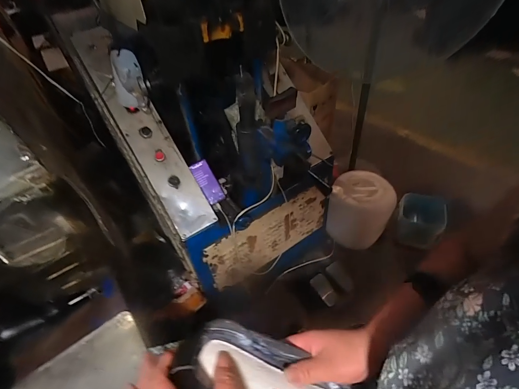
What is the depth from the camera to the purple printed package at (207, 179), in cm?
99.0
